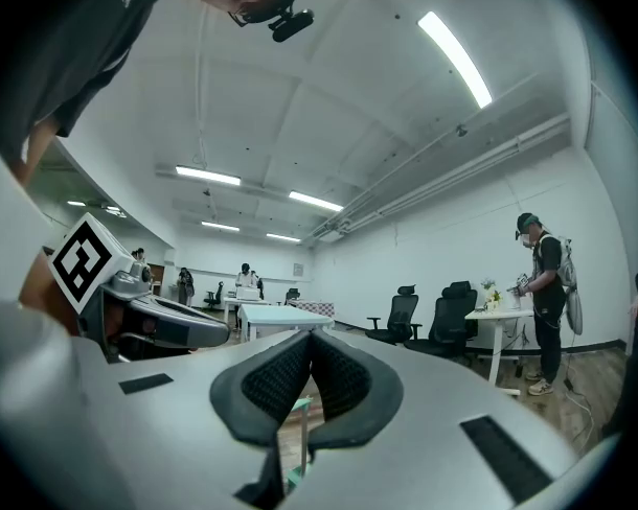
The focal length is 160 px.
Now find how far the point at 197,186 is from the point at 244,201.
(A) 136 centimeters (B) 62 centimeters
A
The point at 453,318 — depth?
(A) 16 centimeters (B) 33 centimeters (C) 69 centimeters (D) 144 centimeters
D
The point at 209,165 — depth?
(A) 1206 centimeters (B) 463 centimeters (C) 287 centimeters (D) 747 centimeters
C
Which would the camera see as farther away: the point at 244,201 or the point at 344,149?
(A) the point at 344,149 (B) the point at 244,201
B
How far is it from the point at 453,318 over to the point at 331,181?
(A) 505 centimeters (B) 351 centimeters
B
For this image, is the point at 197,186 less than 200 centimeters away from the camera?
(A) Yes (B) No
B
